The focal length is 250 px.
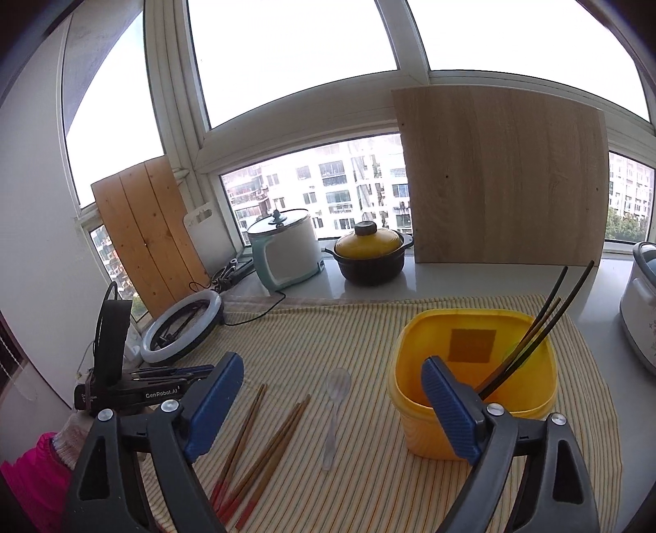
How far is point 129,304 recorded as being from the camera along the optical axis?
178 mm

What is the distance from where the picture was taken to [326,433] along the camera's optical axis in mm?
282

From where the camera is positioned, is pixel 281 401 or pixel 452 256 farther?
pixel 452 256

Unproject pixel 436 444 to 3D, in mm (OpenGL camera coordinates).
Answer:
(98, -148, -184)

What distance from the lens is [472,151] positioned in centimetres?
41.1

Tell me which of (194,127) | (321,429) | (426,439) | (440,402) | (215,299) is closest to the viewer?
(440,402)

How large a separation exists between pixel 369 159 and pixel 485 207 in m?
0.32

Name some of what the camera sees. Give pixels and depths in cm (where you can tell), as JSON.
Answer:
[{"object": "clear plastic spoon", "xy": [333, 410]}, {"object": "yellow holder", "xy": [432, 431], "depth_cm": 16.6}, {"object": "striped cloth", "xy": [368, 484], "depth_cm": 21.2}]

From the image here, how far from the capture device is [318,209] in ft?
2.39

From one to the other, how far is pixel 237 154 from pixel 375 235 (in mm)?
469

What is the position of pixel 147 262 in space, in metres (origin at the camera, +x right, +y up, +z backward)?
(-0.493, 0.059, -0.551)

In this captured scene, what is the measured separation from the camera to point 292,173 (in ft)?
2.25

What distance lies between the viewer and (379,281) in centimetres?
54.0

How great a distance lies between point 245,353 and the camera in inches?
17.36

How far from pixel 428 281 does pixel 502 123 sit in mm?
396

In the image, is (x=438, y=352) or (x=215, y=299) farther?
(x=215, y=299)

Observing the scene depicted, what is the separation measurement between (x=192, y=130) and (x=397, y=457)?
941 mm

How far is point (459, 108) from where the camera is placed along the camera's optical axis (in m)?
0.37
